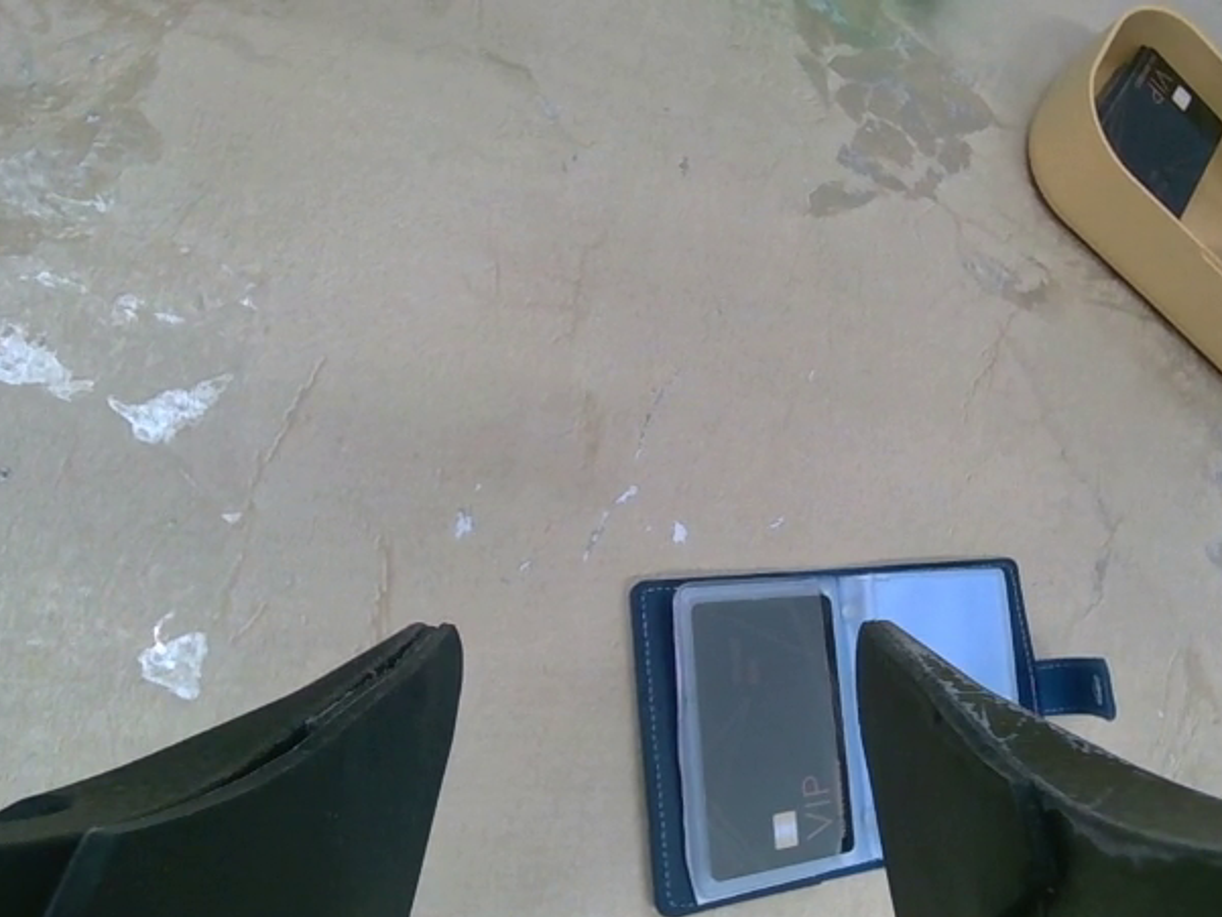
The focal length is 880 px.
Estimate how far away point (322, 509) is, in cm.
25.4
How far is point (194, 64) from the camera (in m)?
0.263
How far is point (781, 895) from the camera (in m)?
0.285
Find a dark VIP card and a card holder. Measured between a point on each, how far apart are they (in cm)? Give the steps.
Dark VIP card: pixel (761, 639), depth: about 28.7 cm
Card holder: pixel (732, 854), depth: about 27.0 cm
Difference across the image: about 6.5 cm
Depth difference = 28.7 - 27.0 = 1.7 cm
Distance = sqrt(difference across the image^2 + depth difference^2) = sqrt(6.5^2 + 1.7^2) = 6.7 cm
